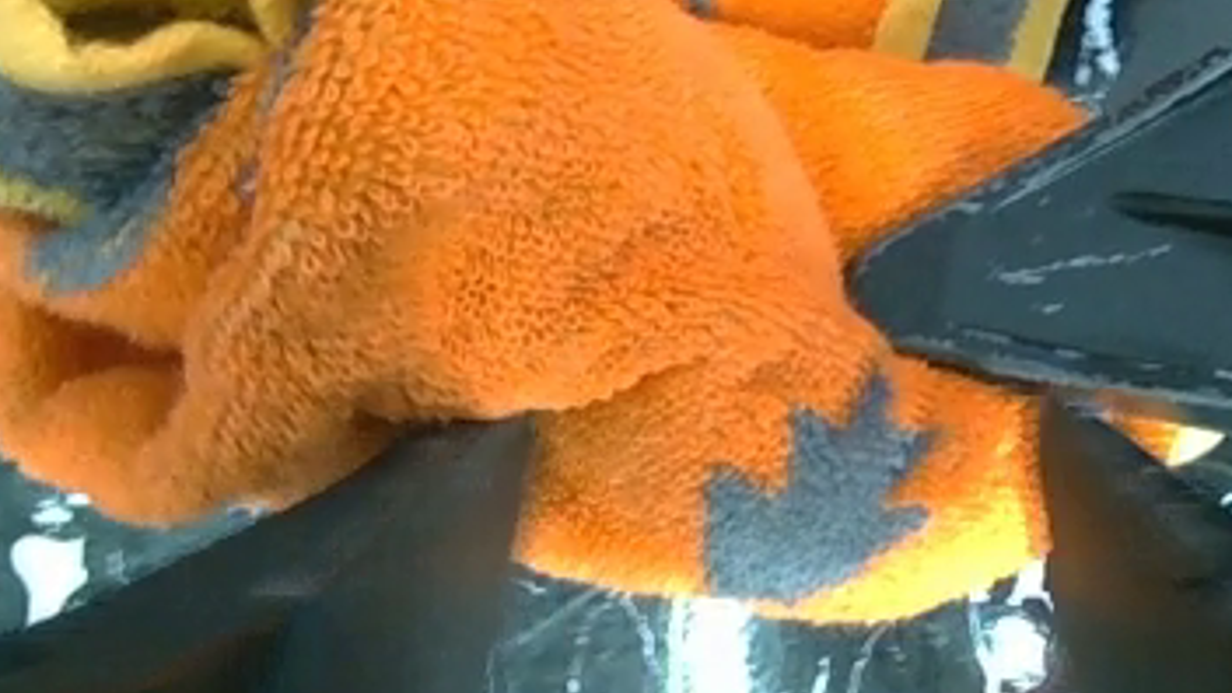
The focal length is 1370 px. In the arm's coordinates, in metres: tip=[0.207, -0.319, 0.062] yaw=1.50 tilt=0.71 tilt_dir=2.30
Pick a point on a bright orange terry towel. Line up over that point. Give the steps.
Bright orange terry towel: pixel (474, 29)
Where the gripper would land: (775, 431)
Error right in the picture ~ -0.031 m
Error up in the picture ~ 0.048 m
Picture right, in the arm's axes = (cos(yaw), sin(yaw)) = (cos(1.50), sin(1.50)) = (0.071, 0.997)
Picture up, in the arm's axes = (-sin(yaw), cos(yaw)) = (-0.997, 0.071)
Move = error right * picture right + error up * picture up = -0.031 * (0.071, 0.997) + 0.048 * (-0.997, 0.071) = (-0.050, -0.027) m
Target = tip + move = (0.207, -0.319) + (-0.050, -0.027) = (0.157, -0.346) m
Distance to move = sqrt((-0.050)**2 + (-0.027)**2) = 0.057 m
Lined up before the move (within 0.02 m)? 0.057 >= 0.02, so no
